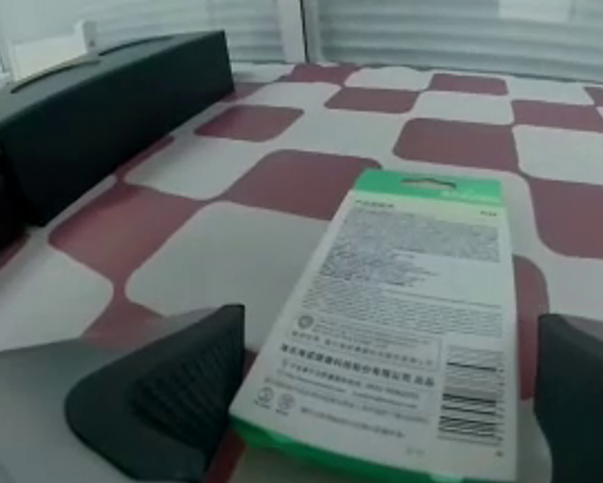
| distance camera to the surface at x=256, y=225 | 7 inches |
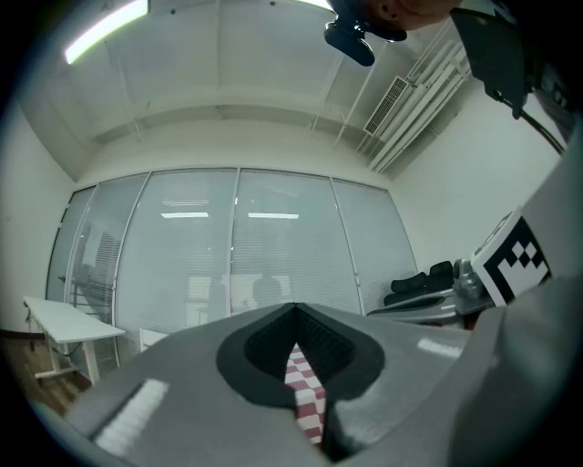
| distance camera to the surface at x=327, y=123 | 73 inches |
